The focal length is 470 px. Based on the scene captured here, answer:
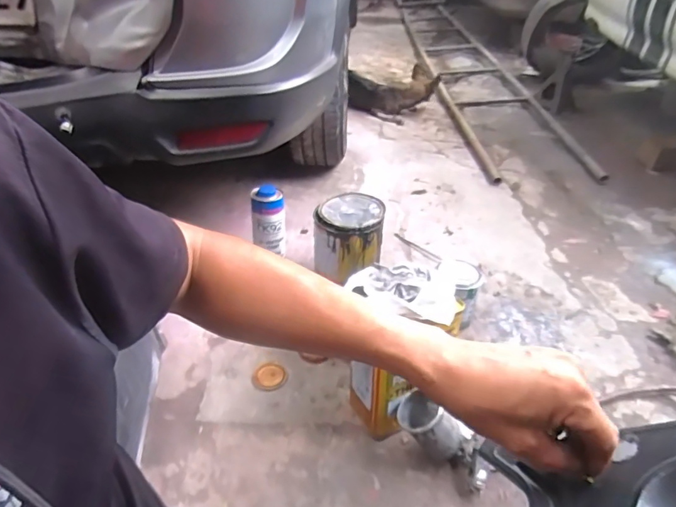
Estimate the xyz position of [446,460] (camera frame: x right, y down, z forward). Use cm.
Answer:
(18.3, 35.1, 81.1)

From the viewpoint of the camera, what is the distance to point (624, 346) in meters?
1.038

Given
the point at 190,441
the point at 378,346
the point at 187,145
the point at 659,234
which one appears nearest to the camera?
the point at 378,346

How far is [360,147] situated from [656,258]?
1.037 meters

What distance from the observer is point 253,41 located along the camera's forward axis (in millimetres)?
922

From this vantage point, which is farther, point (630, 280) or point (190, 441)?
point (630, 280)

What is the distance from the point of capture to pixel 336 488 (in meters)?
0.779

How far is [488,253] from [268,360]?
2.227 ft

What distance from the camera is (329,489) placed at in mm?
778

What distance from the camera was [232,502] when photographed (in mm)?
756

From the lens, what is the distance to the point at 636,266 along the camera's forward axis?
4.197ft

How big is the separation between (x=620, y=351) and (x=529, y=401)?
0.852m

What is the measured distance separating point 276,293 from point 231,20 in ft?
2.369

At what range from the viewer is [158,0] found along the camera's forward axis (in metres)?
0.857

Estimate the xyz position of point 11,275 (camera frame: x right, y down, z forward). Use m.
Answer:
(-0.149, 0.010, 0.205)

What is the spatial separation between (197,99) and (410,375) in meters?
0.728

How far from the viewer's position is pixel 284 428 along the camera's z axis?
86.3cm

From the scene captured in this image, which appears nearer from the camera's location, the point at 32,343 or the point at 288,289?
the point at 32,343

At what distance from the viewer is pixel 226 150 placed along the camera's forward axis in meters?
0.967

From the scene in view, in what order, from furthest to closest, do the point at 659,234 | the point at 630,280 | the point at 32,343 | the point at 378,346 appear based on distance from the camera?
the point at 659,234
the point at 630,280
the point at 378,346
the point at 32,343

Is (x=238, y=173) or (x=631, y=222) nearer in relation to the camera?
(x=631, y=222)

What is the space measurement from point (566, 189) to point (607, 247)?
30.9cm

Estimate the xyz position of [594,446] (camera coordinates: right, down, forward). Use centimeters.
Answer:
(16.8, 12.7, 32.0)
